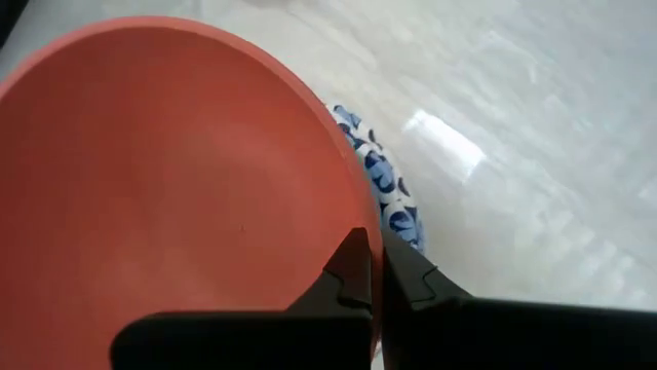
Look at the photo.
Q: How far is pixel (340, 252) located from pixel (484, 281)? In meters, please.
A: 0.176 metres.
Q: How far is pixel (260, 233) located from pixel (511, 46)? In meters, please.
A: 0.207 metres.
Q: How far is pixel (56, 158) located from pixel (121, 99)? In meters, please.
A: 0.038 metres.
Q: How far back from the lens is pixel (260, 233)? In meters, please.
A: 0.155 metres.
